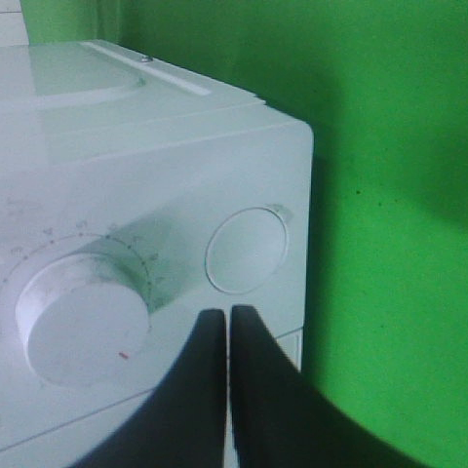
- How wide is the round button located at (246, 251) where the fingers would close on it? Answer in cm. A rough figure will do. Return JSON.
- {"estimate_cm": 3}
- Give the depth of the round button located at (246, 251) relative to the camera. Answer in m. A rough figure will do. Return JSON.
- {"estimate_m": 0.17}
